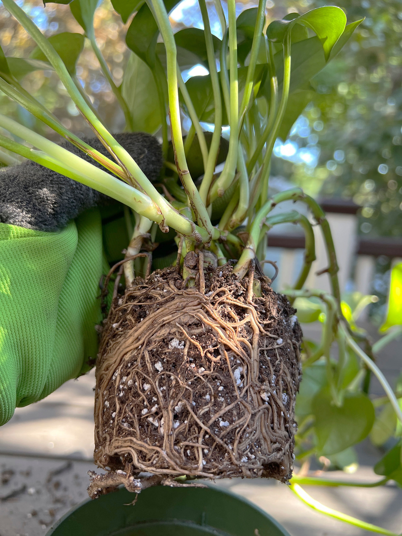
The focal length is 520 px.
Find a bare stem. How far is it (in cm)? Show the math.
Pixel: (272, 107)
Edges: (249, 173), (272, 43)
Apparent span = √((272 - 249)² + (173 - 43)²) = 132 px
Actual span ≈ 7.9 cm
Depth = focal length · actual span / apparent span = 520 · 7.9 / 132 = 31.1 cm
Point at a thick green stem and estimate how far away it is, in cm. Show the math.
Pixel: (280, 108)
Edges: (263, 180), (290, 33)
Apparent span = √((290 - 263)² + (180 - 33)²) = 149 px
Actual span ≈ 8.8 cm
Depth = focal length · actual span / apparent span = 520 · 8.8 / 149 = 30.7 cm
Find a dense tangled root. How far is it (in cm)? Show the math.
Pixel: (196, 382)
Edges: (96, 495), (272, 291)
Apparent span = √((272 - 96)² + (495 - 291)²) = 269 px
Actual span ≈ 13.6 cm
Depth = focal length · actual span / apparent span = 520 · 13.6 / 269 = 26.3 cm
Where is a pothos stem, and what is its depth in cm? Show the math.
Pixel: (110, 78)
Edges: (87, 29), (132, 129)
Apparent span = √((132 - 87)² + (129 - 29)²) = 110 px
Actual span ≈ 7.3 cm
Depth = focal length · actual span / apparent span = 520 · 7.3 / 110 = 34.5 cm
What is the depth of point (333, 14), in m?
0.28
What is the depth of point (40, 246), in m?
0.27
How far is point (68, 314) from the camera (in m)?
0.30
